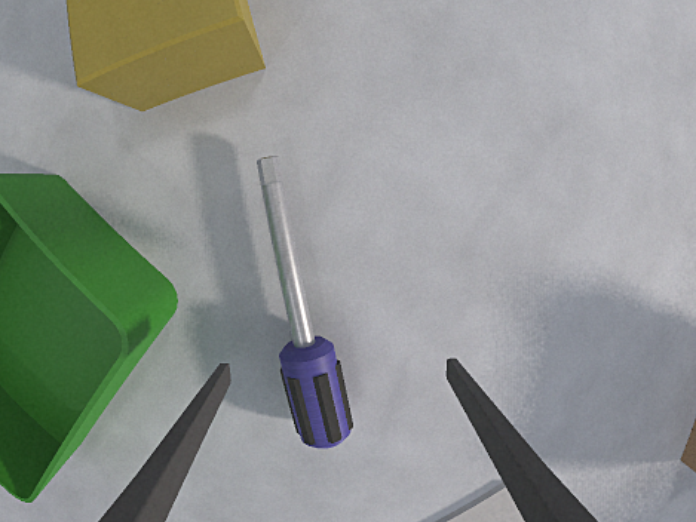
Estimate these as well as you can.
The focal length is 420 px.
Input: Do I correct left or right to get aligned with the cube at x=159, y=5?
Output: left
Input: What up/down adjustment of the end effector, in its own frame, centers it on point x=312, y=183, in inches? No need to be exact. Digits only. Use signs: + is down.
Output: -2
Input: Would the bin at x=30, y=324 remain out ahead of the end effector after it moves 3 in forward? Return a boolean.
Output: False
Input: Where does the bin sit laterally compared with the fingertips, in inches? No need to be exact. Digits only. Positive means left.
Output: +6
Input: how far is point x=168, y=417 off the gripper centerline, left or right, in inches? No need to be exact. Digits only. Positive means left.
Output: +3
Input: Should the gripper go up or down in the onboard camera view so it's aimed squarely at the cube at x=159, y=5?
Output: up
